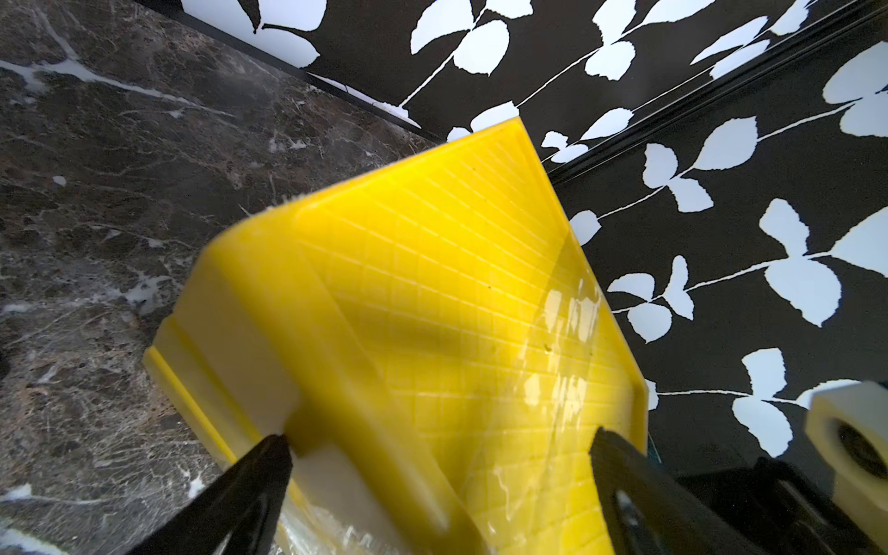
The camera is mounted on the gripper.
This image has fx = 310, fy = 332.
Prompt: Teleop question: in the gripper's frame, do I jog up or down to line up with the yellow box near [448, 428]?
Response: down

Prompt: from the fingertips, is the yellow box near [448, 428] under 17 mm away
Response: no

